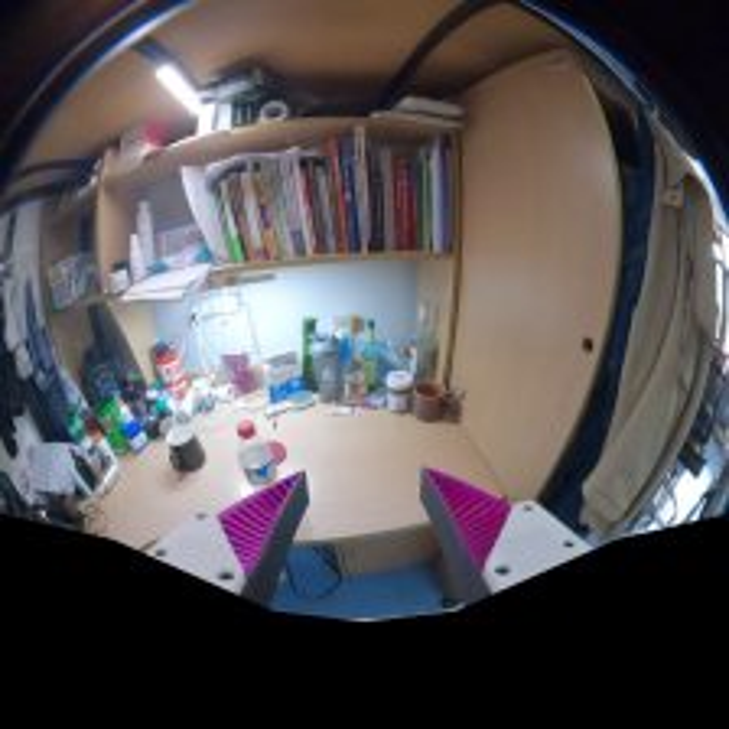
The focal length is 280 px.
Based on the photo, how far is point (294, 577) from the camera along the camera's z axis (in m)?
1.018

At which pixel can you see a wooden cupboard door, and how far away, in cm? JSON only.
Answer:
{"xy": [538, 278], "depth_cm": 44.3}

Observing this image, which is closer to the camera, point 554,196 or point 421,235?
point 554,196

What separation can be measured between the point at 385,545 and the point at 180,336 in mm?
1112

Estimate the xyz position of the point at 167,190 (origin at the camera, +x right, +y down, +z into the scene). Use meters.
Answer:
(-0.703, -0.610, 0.661)

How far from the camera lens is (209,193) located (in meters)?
0.583

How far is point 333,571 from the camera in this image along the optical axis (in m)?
1.068

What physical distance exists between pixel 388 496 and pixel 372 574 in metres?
0.807

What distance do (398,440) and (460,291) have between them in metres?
0.457

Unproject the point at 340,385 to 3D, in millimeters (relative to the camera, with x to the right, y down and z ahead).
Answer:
(-87, 75, 938)

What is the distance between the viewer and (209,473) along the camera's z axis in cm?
63.3

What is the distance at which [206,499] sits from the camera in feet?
1.820

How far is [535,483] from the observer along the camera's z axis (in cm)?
48.0

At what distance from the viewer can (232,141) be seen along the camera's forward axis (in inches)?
19.78

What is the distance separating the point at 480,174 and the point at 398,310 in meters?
0.671

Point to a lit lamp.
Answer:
(177,86)

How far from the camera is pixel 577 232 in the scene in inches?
12.48

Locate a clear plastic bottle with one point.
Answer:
(356, 382)

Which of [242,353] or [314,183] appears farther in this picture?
[242,353]

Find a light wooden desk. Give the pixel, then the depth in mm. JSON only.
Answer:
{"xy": [359, 467], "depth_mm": 692}

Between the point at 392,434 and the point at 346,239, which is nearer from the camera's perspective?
the point at 346,239
